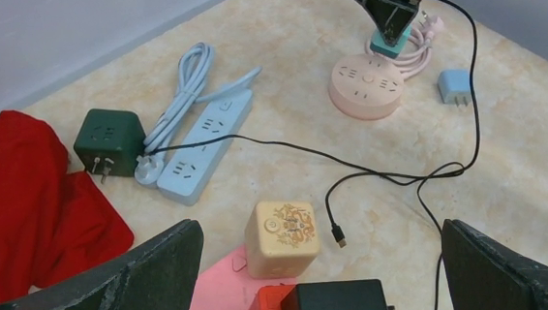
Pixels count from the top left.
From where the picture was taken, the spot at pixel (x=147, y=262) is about 11 cm away.
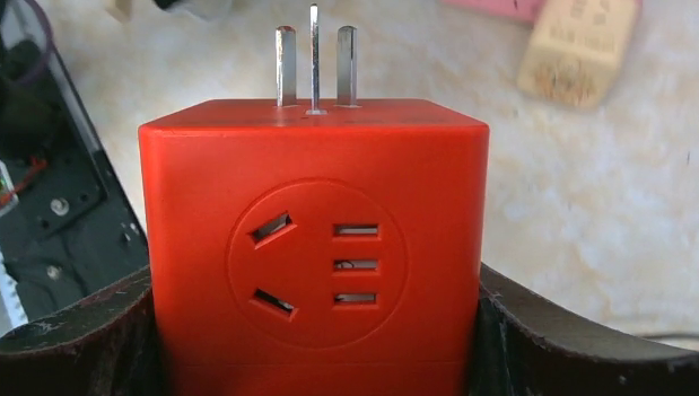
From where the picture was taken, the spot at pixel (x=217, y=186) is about 8 cm away.
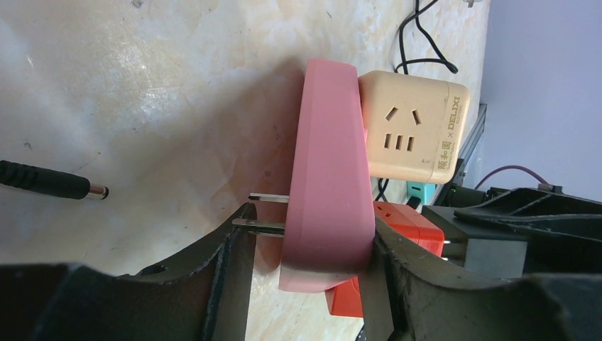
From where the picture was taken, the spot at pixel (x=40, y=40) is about 10 cm away.
